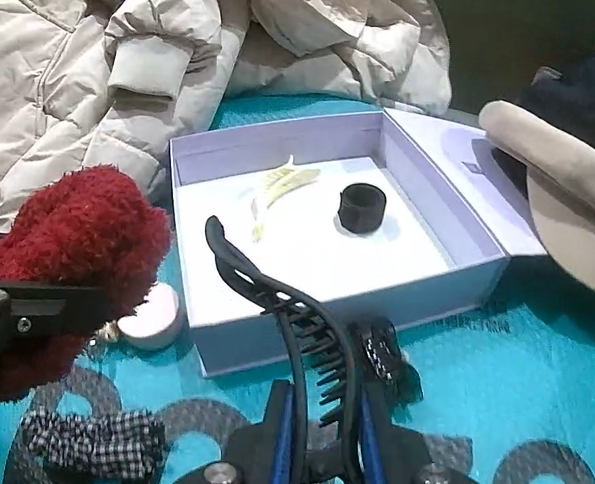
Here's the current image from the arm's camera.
(1) depth from camera for the spot at pixel x=241, y=77
Report lengths in centimetres.
Solution: 46.0 centimeters
(2) How far off is the spot at pixel x=92, y=57 from whoever took this picture in centimetres?
Solution: 36.9 centimeters
(3) Estimate the camera's range to the spot at pixel x=239, y=144. Report lengths in centimetres.
Solution: 41.3 centimeters
